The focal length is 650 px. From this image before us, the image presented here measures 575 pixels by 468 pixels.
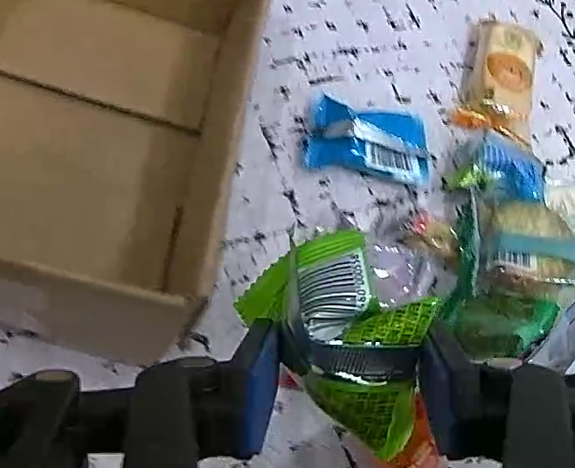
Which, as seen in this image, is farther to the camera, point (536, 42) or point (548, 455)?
point (536, 42)

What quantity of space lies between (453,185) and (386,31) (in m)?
0.117

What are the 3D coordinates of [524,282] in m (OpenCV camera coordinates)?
(0.106, 0.023, 0.278)

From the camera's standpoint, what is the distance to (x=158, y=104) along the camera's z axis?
310 millimetres

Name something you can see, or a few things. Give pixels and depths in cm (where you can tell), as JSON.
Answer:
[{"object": "open cardboard box", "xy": [42, 113], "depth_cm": 29.0}, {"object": "barcode", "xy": [391, 162], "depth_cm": 31.7}, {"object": "red-orange wrapper", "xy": [413, 461]}, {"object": "orange biscuit packet", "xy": [502, 73], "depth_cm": 35.4}, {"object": "small green snack packet", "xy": [357, 340], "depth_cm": 13.2}]

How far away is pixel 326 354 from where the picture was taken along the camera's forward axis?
133 millimetres

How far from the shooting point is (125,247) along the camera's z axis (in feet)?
0.907

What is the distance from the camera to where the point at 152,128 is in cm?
30.6

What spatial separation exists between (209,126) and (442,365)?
19.1 cm

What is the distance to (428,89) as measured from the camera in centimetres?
36.2

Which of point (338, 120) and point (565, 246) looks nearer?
point (565, 246)

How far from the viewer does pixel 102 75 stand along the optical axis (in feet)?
1.006

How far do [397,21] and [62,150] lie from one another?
0.717 feet

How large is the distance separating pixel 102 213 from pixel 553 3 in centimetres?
35.0

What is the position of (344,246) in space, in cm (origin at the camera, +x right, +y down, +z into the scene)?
(1.3, 0.3, 14.5)

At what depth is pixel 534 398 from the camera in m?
0.086

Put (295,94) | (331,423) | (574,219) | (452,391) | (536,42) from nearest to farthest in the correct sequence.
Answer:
(452,391), (331,423), (574,219), (295,94), (536,42)

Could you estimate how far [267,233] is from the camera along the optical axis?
12.05 inches
